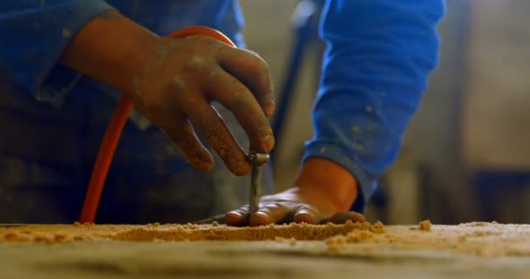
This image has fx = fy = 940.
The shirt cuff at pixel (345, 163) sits 99.0 centimetres from the camera.
